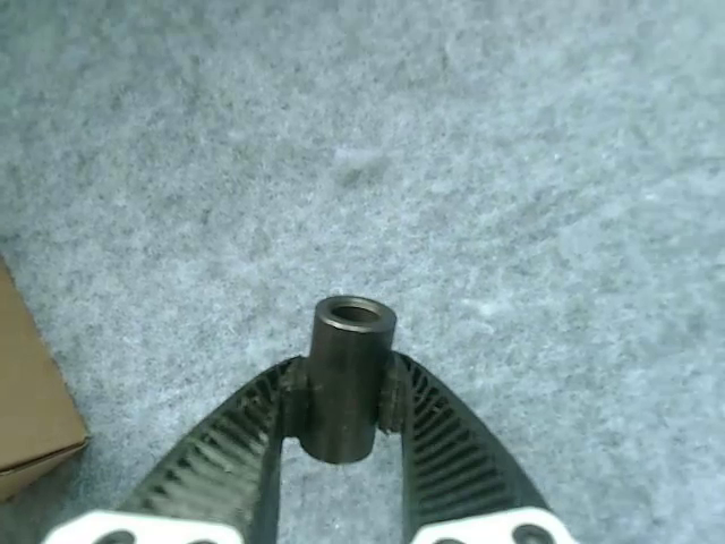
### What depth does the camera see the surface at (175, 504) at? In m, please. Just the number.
0.078

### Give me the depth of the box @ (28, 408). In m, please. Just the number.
0.157

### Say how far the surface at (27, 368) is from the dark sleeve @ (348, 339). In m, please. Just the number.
0.124

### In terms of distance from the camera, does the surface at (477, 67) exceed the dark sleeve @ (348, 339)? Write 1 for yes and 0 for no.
1

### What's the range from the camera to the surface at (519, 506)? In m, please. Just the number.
0.080

